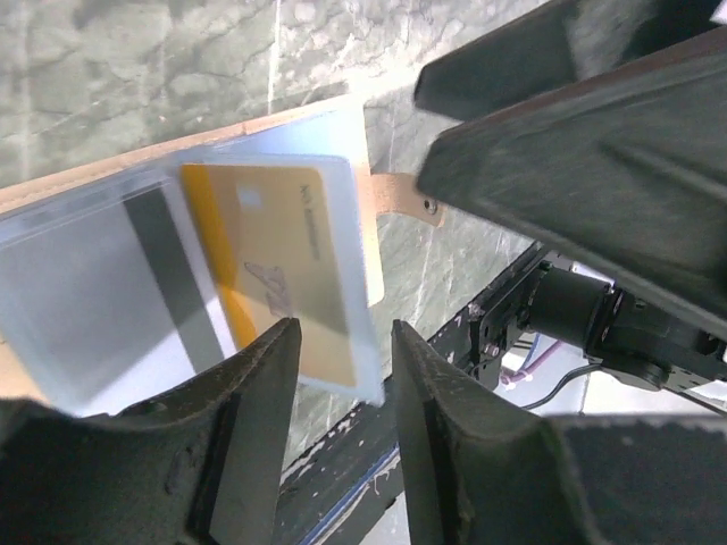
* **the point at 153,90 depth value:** 137mm
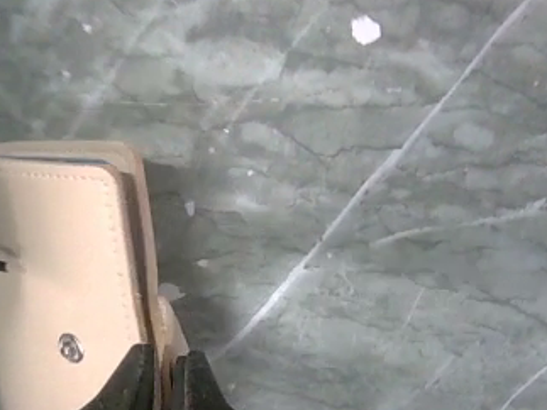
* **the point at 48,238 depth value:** 175mm
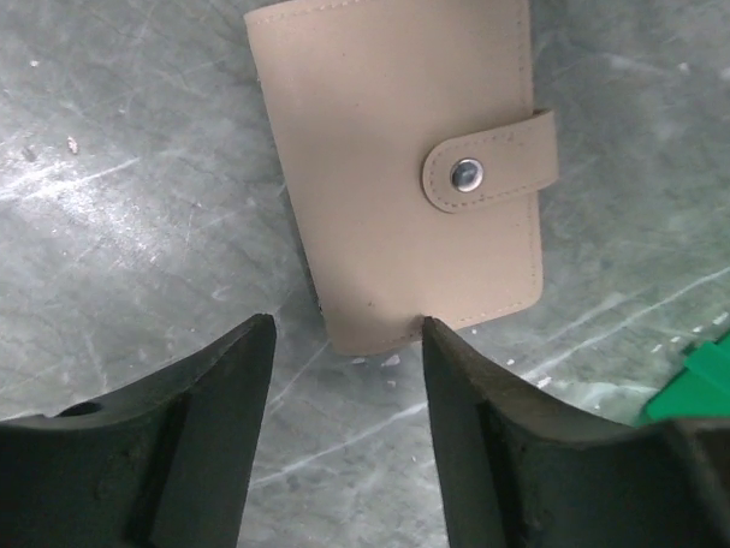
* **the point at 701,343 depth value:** 204mm
